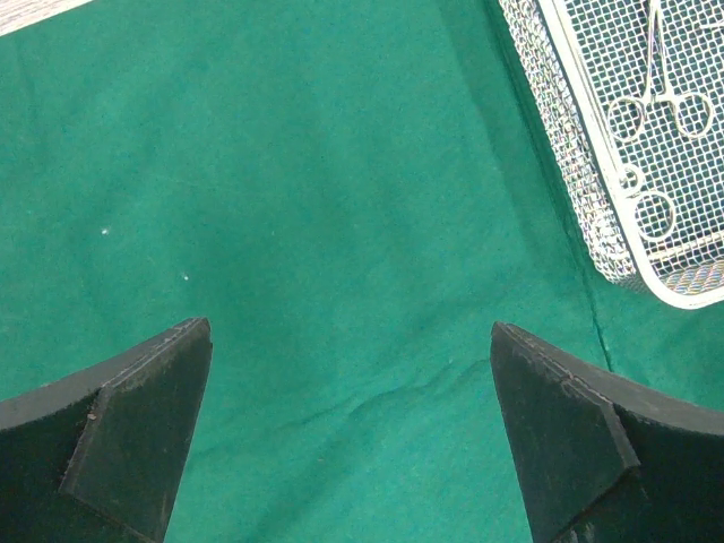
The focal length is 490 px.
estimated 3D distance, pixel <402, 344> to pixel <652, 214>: 7.0 in
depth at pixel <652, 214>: 12.1 in
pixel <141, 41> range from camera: 12.4 in
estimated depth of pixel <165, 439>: 4.5 in
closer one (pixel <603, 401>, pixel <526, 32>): pixel <603, 401>
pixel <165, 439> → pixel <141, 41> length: 11.5 in
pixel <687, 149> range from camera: 12.0 in
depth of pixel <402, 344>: 12.3 in
